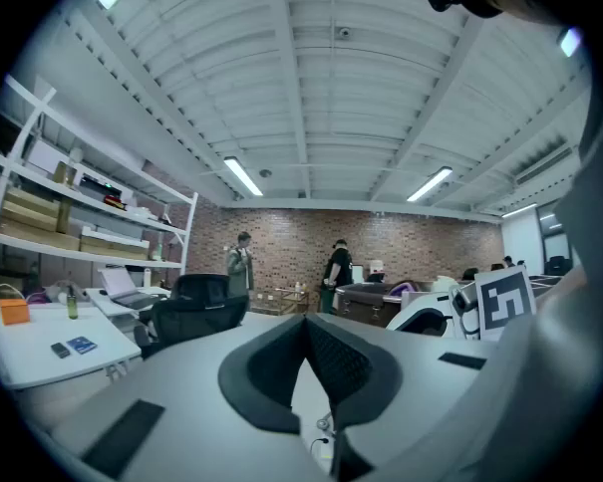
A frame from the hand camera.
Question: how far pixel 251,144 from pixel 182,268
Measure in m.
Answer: The distance separating pixel 251,144 and pixel 182,268 is roughly 2.60 metres.

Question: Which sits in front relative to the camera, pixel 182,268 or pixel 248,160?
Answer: Between pixel 182,268 and pixel 248,160, the lens is nearest to pixel 182,268.

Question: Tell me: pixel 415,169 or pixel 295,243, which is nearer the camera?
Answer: Comparing pixel 415,169 with pixel 295,243, the nearer to the camera is pixel 415,169.

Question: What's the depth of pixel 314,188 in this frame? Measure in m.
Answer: Relative to the camera, pixel 314,188 sits at a depth of 4.47 metres.

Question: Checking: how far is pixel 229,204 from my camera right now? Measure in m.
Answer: Pixel 229,204 appears at a camera distance of 4.67 metres.

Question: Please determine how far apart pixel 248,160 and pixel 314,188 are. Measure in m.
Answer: Pixel 248,160 and pixel 314,188 sit about 2.09 metres from each other.

